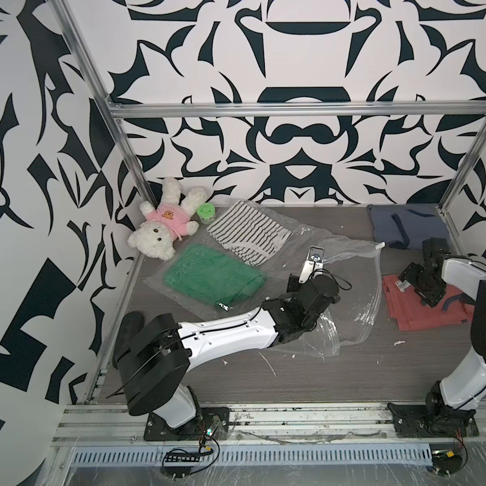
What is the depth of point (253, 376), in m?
0.833
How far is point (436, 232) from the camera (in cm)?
112.2
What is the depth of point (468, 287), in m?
0.609
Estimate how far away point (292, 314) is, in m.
0.614
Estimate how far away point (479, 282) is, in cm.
53.5
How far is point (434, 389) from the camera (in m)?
0.696
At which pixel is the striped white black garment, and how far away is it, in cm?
(256, 237), 111.5 cm
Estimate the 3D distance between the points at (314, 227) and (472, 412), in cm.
68.4
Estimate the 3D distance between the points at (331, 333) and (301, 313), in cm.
19.6
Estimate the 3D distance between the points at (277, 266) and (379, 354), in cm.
40.6
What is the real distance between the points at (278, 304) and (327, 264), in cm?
23.0
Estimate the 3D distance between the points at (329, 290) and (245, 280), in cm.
44.7
